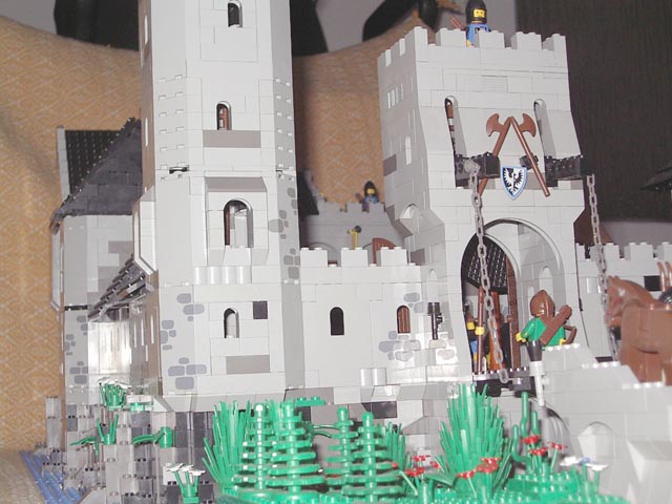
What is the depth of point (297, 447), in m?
0.476
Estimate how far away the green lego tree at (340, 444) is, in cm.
52.7
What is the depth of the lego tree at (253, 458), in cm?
50.8
